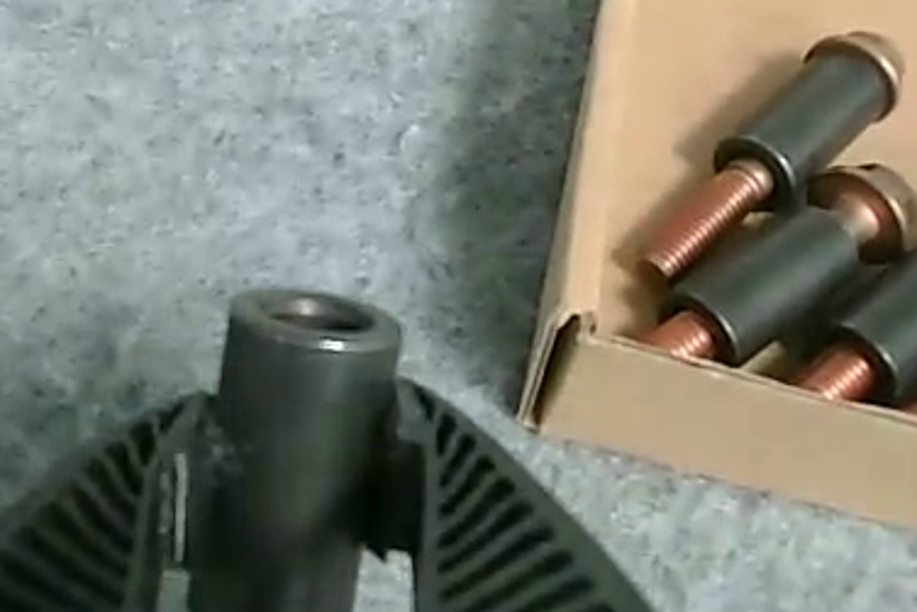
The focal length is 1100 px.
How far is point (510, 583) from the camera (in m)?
0.094
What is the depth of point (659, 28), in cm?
25.0
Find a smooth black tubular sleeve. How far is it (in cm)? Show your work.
Pixel: (301, 405)
Edge pixels: (196, 454), (366, 488)
Size in pixels = sqrt((366 - 196)**2 + (488 - 454)**2) = 173 px
Physical size ~ 1.9 cm
Distance = focal length * physical size / size in pixels = 1100 * 1.9 / 173 = 12.1 cm
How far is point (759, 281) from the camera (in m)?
0.192
